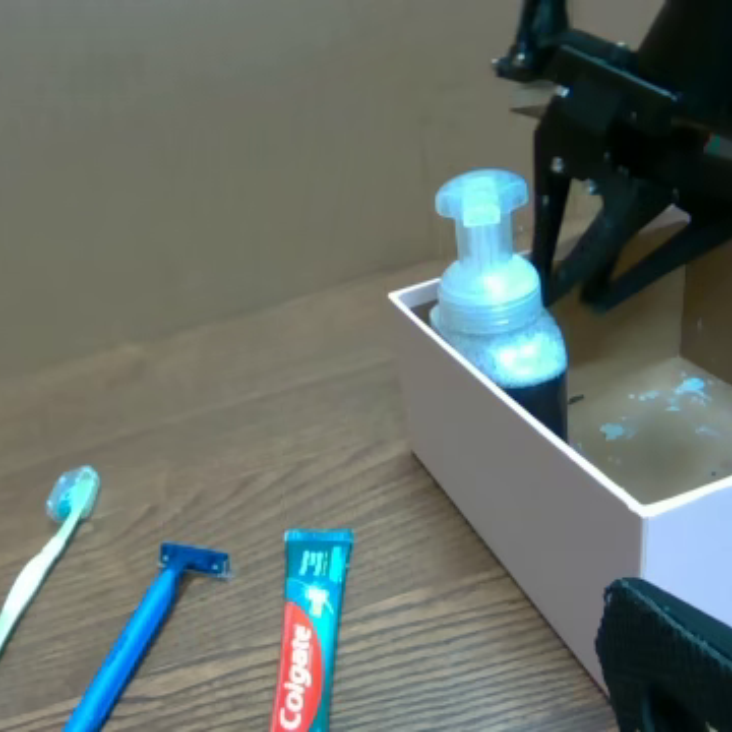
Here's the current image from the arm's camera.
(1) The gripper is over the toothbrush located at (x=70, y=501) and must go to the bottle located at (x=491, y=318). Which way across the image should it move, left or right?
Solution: Right.
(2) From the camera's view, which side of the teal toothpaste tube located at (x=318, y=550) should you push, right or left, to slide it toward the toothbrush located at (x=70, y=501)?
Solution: Right.
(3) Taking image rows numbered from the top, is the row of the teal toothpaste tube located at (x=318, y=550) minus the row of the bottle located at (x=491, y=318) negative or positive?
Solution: Positive.
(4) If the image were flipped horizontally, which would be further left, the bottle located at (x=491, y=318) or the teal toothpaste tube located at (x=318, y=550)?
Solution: The bottle.
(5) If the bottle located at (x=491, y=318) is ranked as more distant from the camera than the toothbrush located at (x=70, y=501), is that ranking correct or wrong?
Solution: Wrong.
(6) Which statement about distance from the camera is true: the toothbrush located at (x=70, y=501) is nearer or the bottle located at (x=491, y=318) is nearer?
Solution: The bottle is nearer.
